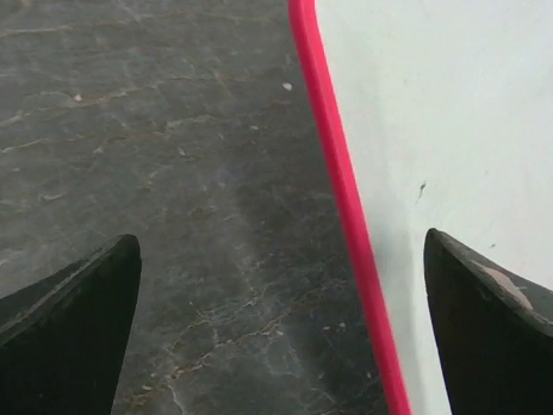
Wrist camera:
Query: Please tell me the depth of the spot at <151, 136> as seen from the camera. I need it in millimeters.
Result: About 346 mm.
Query: Would you say the spot at <427, 33> sits under 93 mm away from the camera? Answer yes or no.
Result: No.
Query: farther from camera: the spot at <123, 104> or the spot at <368, 146>?
Result: The spot at <123, 104>.
Query: How far does the camera sit from the spot at <150, 72> (millimeters)?
Result: About 374 mm.
Query: So how far away from us is the spot at <212, 22> in this picture (millimeters)?
Result: About 419 mm.
